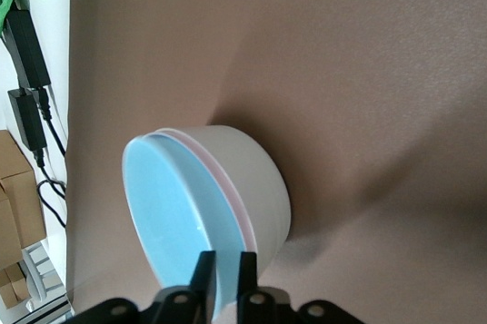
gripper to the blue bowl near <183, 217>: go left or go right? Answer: Aligning the TCP with the blue bowl near <183, 217> requires a shift to the left.
